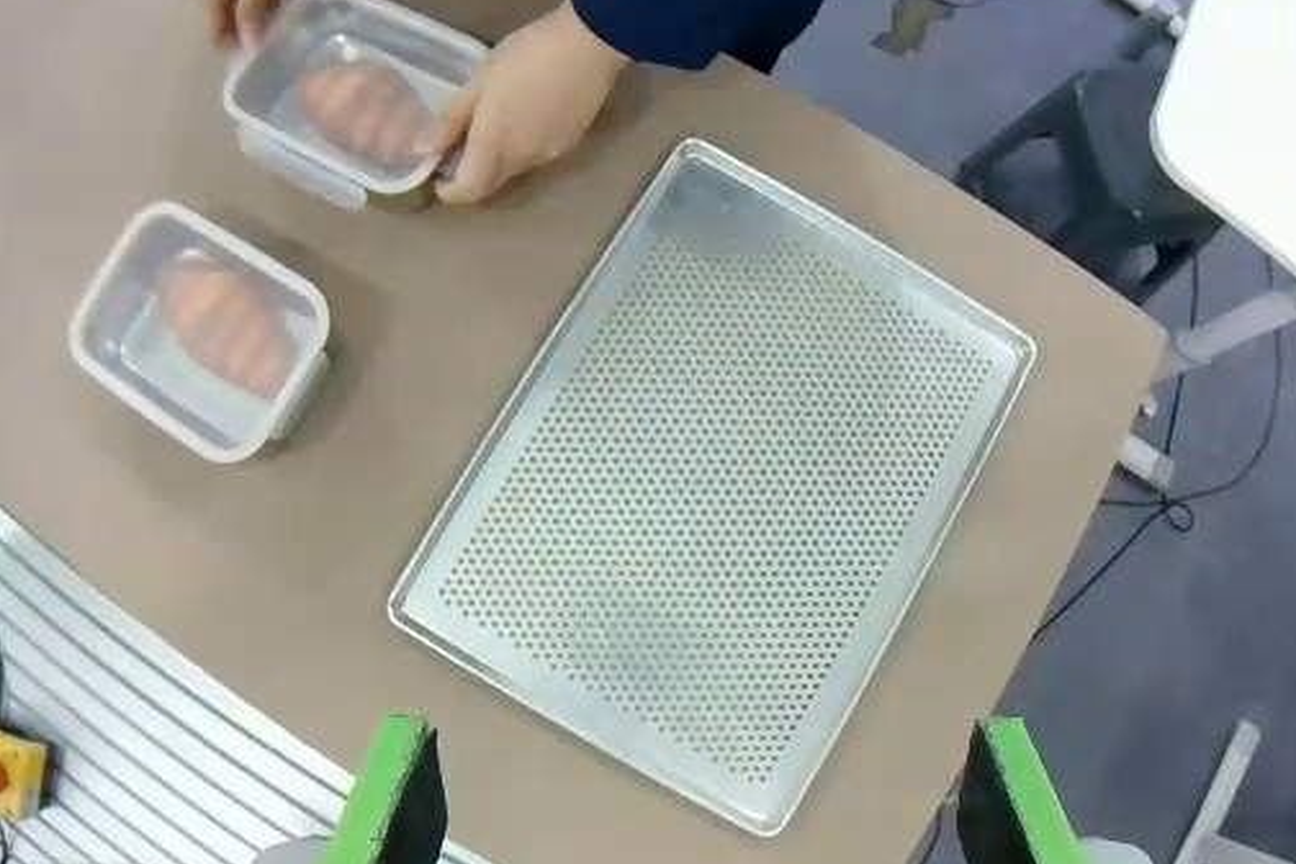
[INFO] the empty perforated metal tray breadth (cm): 31.0
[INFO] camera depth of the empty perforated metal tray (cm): 63.7
